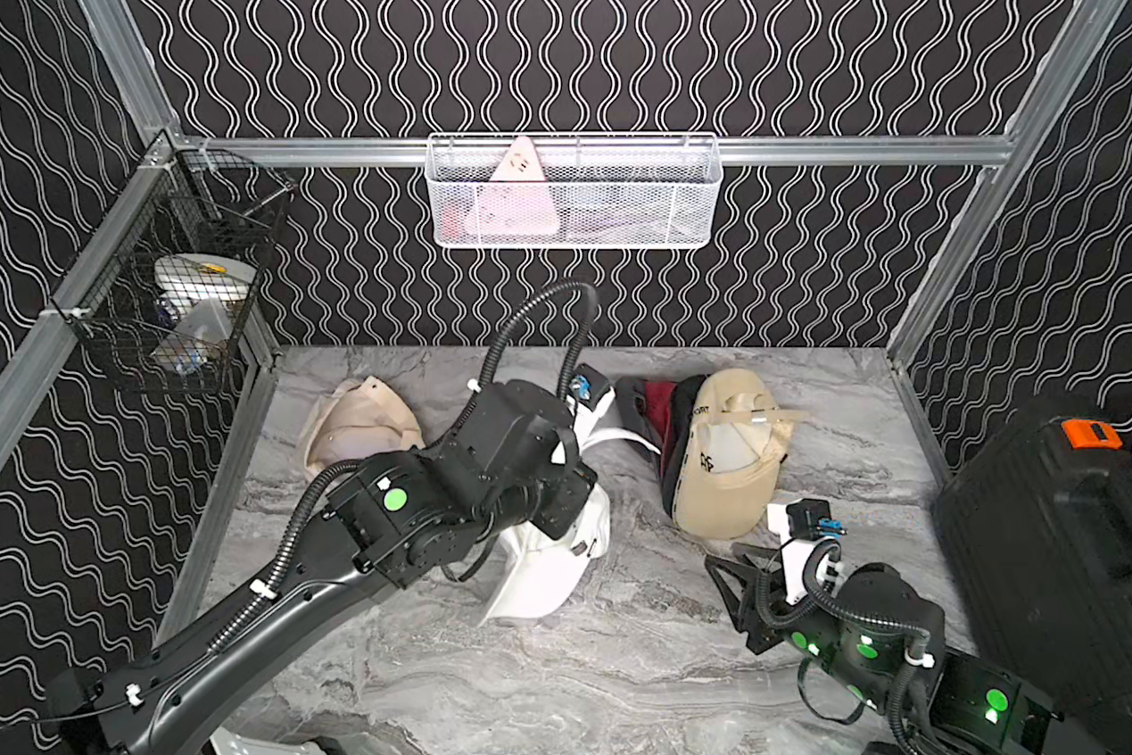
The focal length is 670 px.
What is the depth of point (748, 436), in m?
1.030
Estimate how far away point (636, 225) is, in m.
0.912
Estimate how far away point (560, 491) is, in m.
0.578
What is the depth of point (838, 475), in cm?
106.2
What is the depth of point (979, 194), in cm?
100.5
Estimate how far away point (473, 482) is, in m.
0.466
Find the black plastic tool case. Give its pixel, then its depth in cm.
(1056, 527), 75.6 cm
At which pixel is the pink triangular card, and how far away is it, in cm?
(507, 211), 89.4 cm
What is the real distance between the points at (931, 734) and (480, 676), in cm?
53.1
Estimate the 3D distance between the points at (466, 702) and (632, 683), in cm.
21.5
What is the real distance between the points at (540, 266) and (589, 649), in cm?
62.6
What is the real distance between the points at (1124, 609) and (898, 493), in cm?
38.5
